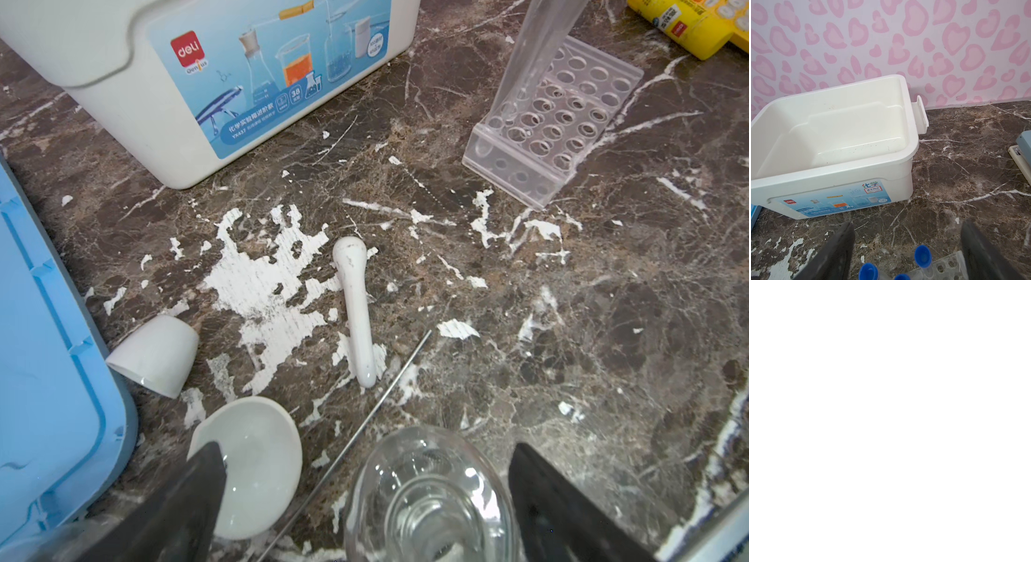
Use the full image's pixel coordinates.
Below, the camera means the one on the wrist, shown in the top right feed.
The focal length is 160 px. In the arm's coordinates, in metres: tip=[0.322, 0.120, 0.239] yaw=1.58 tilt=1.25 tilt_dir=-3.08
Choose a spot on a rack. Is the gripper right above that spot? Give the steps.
Rack: at (945, 266)
Spot straight below the gripper: (916, 256)
Offset right in the picture ≈ 0.031 m
Offset up in the picture ≈ 0.013 m (measured parallel to the ground, though from here the point appears below the landing spot)
Picture right, in the arm's axes = (cos(yaw), sin(yaw)) = (cos(1.58), sin(1.58)) = (-0.009, 1.000)
Picture up, in the arm's axes = (-sin(yaw), cos(yaw)) = (-1.000, -0.009)
Move = offset right × picture right + offset up × picture up = 0.031 × (-0.009, 1.000) + 0.013 × (-1.000, -0.009) = (-0.013, 0.031) m
Goal = tip + move = (0.322, 0.120) + (-0.013, 0.031) = (0.309, 0.151) m
Length of the move = √((-0.013)² + 0.031²) = 0.034 m
Lined up (within 0.02 m)? 0.034 ≥ 0.02, so no
